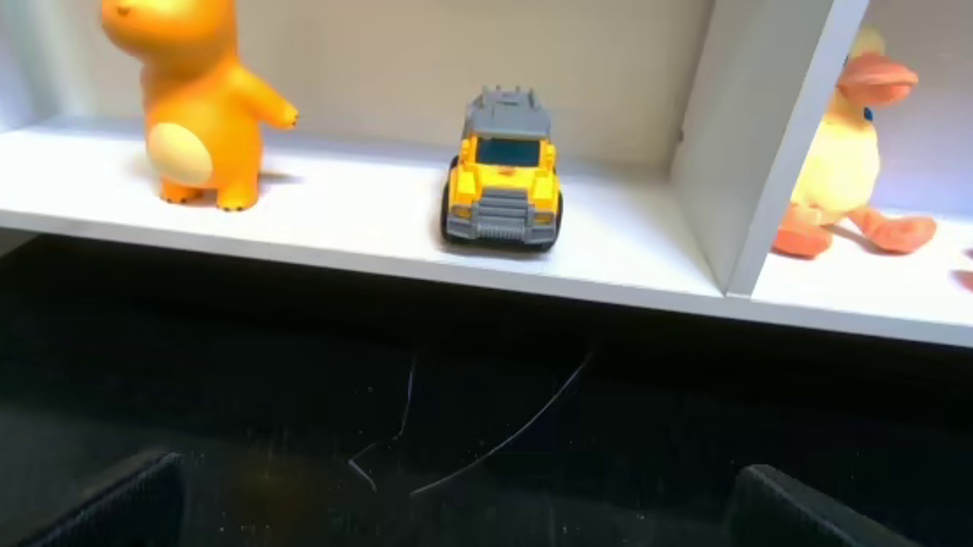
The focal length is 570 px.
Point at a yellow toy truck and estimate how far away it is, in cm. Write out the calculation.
Location: (504, 203)
Endpoints: (453, 162), (554, 171)
Apparent size = √((554 - 453)² + (171 - 162)²) = 101 px
Physical size ≈ 5.3 cm
Depth = focal length × physical size / apparent size = 570 × 5.3 / 101 = 29.9 cm
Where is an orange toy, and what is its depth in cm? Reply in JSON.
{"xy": [206, 99], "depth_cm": 30.9}
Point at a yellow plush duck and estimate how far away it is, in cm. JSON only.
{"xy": [833, 192], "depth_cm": 31.8}
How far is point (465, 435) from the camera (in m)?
0.321
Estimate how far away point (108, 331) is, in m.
0.393
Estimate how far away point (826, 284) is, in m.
0.295
